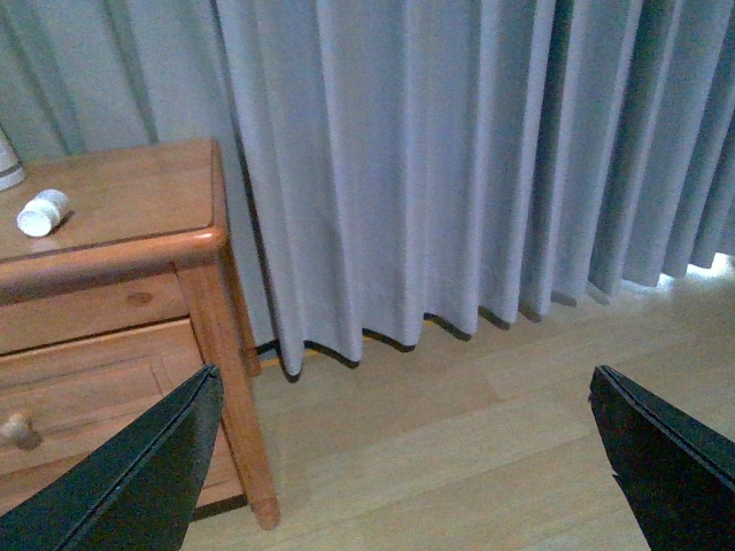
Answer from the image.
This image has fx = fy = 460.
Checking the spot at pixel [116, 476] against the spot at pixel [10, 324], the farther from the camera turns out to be the spot at pixel [10, 324].
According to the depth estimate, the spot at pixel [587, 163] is 92.2 centimeters from the camera.
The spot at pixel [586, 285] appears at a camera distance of 111.1 centimeters.
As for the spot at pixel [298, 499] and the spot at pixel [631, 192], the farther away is the spot at pixel [631, 192].
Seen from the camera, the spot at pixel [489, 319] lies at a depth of 111.7 centimeters.
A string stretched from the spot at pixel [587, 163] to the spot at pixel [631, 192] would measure 14.3 centimeters.
